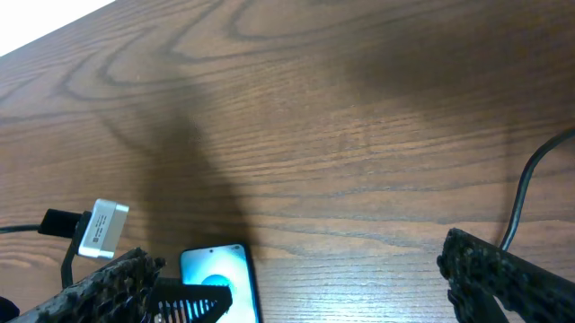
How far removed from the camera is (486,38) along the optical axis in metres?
0.229

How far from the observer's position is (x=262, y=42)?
0.307 m

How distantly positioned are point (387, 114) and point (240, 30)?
0.184 metres

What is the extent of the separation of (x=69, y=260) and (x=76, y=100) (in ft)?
0.961

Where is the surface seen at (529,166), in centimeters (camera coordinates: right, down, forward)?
(17.8, 0.4, 21.0)

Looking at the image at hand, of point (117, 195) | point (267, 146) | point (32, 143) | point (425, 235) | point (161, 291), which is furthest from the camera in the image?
point (32, 143)

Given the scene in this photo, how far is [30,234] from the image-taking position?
421mm

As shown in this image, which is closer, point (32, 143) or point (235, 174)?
point (235, 174)

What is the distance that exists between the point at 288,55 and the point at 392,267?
21.9cm

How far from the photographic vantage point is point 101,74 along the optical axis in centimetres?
39.8

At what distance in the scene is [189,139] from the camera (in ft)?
1.081

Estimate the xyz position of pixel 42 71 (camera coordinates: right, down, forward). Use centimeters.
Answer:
(-38.0, -14.0, 45.3)

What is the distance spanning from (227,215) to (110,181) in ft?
0.590

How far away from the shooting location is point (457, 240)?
8.7 centimetres

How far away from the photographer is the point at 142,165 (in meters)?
0.353

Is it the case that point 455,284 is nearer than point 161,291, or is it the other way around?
point 455,284

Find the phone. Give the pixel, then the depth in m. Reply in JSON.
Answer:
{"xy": [235, 276], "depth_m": 0.280}

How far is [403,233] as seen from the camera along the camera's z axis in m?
0.238
